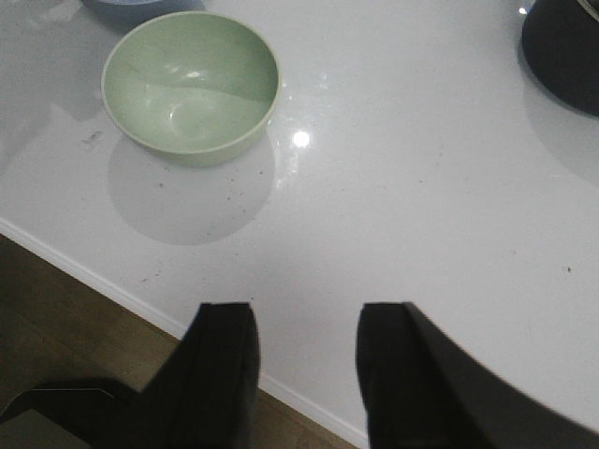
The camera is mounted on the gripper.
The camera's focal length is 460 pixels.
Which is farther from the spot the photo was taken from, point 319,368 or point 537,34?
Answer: Point 537,34.
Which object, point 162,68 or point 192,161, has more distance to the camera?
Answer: Point 162,68.
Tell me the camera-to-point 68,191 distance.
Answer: Roughly 36.9 cm.
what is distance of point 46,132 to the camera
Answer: Roughly 39.0 cm.
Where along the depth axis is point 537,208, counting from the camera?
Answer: Roughly 38.8 cm.
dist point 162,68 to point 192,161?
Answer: Roughly 10.5 cm.
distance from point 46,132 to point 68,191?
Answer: Roughly 6.1 cm.
